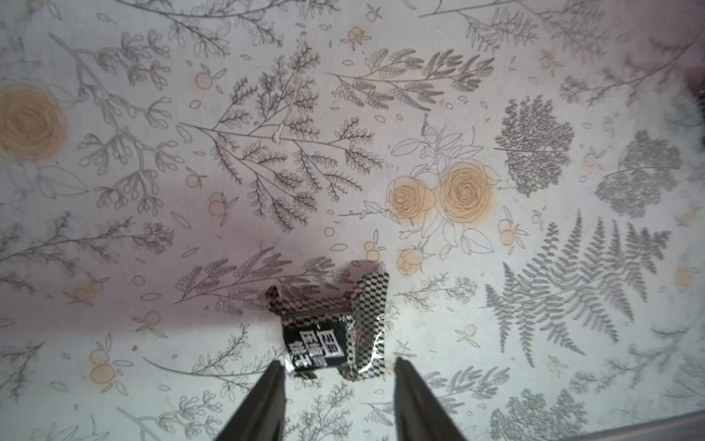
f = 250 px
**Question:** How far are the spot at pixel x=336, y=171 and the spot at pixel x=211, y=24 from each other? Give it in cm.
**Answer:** ~10.0 centimeters

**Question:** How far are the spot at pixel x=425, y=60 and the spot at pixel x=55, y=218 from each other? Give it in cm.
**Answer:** ~22.5 centimeters

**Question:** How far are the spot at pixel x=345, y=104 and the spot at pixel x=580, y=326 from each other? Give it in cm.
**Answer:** ~21.5 centimeters

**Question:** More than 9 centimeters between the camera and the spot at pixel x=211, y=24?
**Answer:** Yes

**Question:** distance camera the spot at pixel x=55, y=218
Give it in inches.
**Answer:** ~5.3 inches

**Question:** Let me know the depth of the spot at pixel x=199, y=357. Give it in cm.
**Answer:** ~14.7 centimeters

